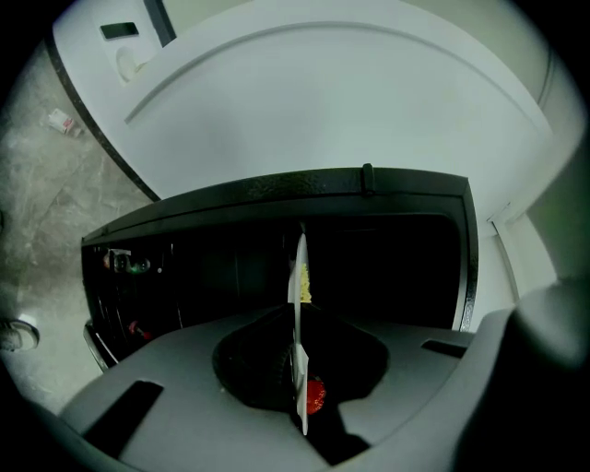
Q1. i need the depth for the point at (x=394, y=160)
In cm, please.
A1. 43.2 cm

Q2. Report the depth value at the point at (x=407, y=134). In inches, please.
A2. 13.4 in

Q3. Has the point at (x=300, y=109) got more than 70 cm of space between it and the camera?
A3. no

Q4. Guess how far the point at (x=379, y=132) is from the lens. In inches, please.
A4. 14.0 in

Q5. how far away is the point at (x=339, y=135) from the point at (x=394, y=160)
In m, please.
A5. 0.239 m

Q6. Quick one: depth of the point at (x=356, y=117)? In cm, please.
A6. 33.0 cm

